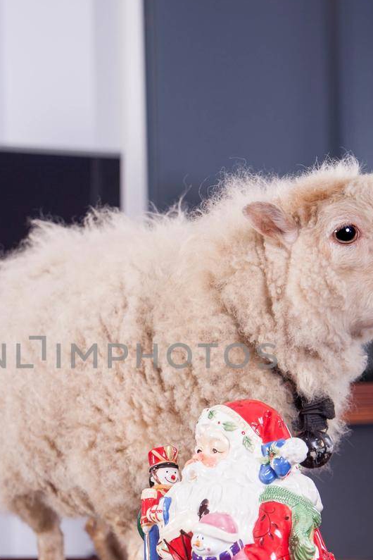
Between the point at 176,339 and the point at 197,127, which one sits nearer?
the point at 176,339

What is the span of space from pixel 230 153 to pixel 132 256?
2.40 meters

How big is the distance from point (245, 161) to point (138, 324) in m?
2.47

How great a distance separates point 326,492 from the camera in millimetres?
1995

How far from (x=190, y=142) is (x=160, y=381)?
99.1 inches

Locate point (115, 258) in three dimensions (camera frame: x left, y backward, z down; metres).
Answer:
(0.08, -1.12, -0.02)

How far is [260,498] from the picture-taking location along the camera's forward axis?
66 cm

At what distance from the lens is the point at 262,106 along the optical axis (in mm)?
3460

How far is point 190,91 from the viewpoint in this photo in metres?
3.49

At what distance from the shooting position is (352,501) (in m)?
2.00

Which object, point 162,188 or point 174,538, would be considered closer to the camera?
point 174,538

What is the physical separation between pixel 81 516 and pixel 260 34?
2.54 meters

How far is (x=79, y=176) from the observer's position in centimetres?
327

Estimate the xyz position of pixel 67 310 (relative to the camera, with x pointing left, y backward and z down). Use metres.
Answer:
(0.12, -1.08, 0.03)

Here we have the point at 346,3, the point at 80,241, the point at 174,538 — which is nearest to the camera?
the point at 174,538

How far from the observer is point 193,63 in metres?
3.49

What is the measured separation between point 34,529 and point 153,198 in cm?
236

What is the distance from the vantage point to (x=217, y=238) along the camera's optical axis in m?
1.06

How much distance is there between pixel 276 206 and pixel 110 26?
260cm

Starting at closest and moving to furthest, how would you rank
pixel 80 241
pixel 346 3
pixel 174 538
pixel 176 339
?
pixel 174 538 < pixel 176 339 < pixel 80 241 < pixel 346 3

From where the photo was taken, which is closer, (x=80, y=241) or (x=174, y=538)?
(x=174, y=538)

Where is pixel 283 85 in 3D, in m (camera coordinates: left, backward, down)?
(-0.31, -3.45, -0.62)

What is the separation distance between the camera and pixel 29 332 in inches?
43.3
